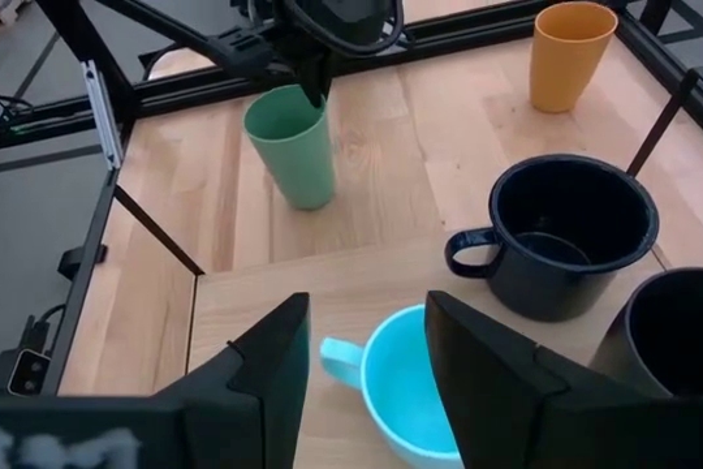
Hey, how would you shift the blue mug at (385, 369) so it ends up where the dark mug at (574, 228) is? Use the camera's left/right, up/down and forward/back. (Unit: mm)
right: 166 millimetres; up: 93 millimetres; forward: 71 millimetres
Is the cup too big across to fit between gripper fingers set to 30 millimetres? Answer yes or no.
yes
Direction check: does moving the cup to the dark mug at (574, 228) mean going left or right in the image?
right
Does the width of the dark mug at (574, 228) exceed 200 millimetres? Answer yes or no.
no
The cup is where the blue mug at (385, 369) needs to go. Does it have to move closer to the camera or farther from the camera?
farther
